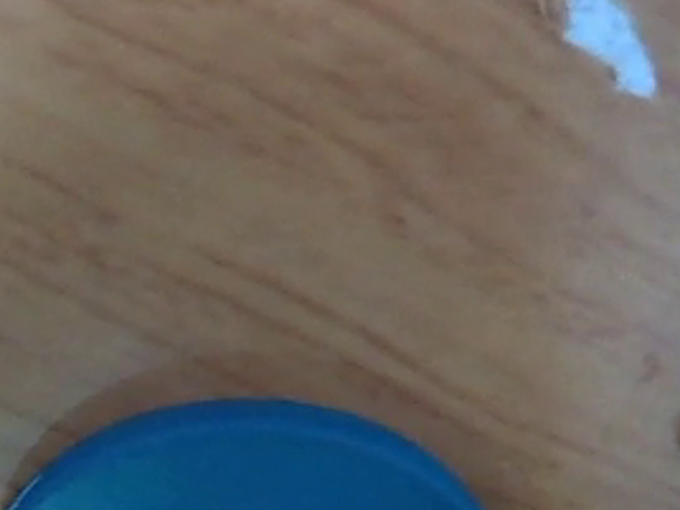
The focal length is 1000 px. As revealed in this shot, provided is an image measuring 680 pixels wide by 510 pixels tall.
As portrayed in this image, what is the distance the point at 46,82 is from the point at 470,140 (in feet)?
0.10

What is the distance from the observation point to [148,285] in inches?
3.00

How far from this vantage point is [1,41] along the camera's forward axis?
0.216 ft

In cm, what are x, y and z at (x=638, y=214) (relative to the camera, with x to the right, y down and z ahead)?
(2.2, -0.3, 7.7)

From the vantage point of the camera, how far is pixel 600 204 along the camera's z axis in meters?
0.08

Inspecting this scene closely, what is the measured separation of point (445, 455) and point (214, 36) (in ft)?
0.14

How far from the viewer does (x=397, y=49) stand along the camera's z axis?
0.228ft

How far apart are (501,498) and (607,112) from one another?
3.6 cm

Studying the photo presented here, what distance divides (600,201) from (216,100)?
2.9cm

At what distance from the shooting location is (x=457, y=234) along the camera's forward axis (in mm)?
77

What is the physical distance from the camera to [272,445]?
8.1 cm

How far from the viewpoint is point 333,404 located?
8.3 centimetres

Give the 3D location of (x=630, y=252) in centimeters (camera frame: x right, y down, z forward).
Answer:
(2.2, 0.0, 7.9)

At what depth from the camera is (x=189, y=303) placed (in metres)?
0.08

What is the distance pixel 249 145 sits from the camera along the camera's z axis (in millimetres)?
72

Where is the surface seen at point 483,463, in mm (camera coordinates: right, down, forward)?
(12, 18, 88)
